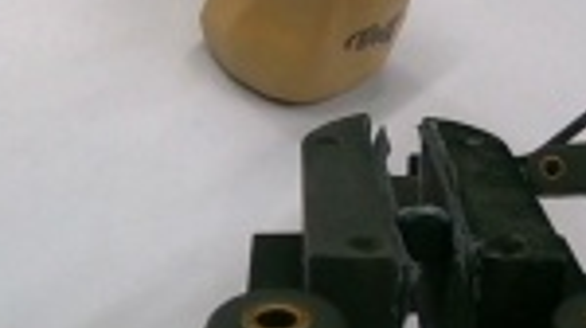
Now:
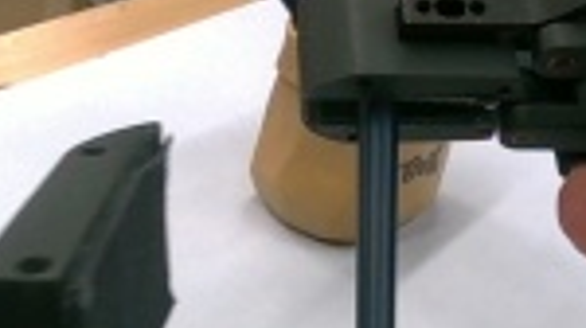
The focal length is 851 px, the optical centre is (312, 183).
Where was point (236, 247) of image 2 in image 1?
[179, 97]
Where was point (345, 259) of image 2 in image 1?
[290, 120]
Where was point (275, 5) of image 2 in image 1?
out of view
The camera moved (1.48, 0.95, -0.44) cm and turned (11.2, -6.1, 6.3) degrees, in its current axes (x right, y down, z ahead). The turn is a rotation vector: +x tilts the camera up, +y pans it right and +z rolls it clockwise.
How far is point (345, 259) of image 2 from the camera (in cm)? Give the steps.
In image 1: (290, 120)
Lens distortion: small
With the camera's turn undone = (290, 120) rotated by (-11.2, 6.1, -6.3) degrees = (383, 285)
Parallax in x = 383 - 345 = 38 px
Pixels from centre = 383 - 312 = 71 px
Depth = (focal length × move right - pixels from centre × move ahead) / parallax = (851 × 1.48 - 71 × (-0.44)) / 38 = (1259.48 - (-31.24)) / 38 = 1290.72 / 38 = 34.0 cm
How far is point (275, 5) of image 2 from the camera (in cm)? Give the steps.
In image 1: out of view, so can't triangulate
Depth by eye ≈ 57.7 cm
